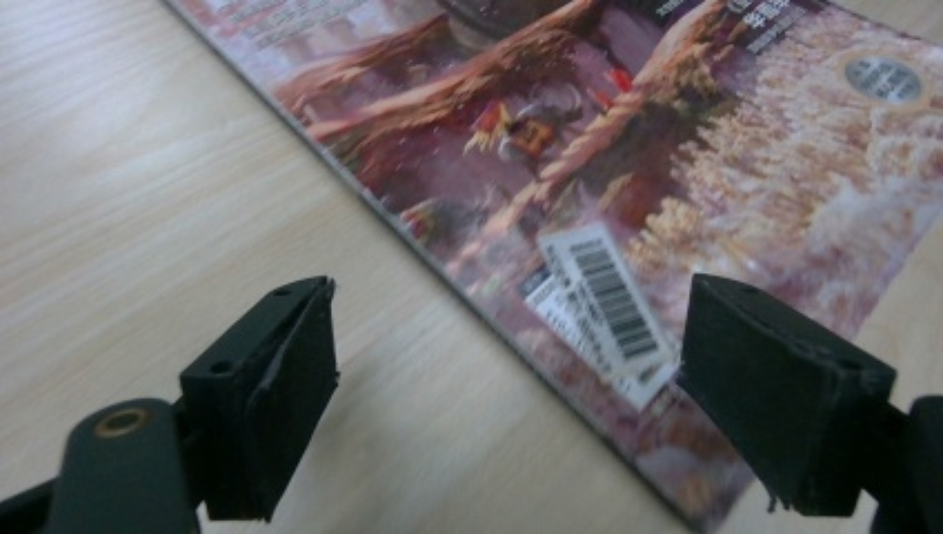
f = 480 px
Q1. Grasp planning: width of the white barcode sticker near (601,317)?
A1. approximately 2.3 cm

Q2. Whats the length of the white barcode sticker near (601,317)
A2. approximately 4.8 cm

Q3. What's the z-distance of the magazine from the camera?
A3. approximately 14.4 cm

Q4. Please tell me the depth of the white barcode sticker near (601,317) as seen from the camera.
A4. approximately 12.0 cm

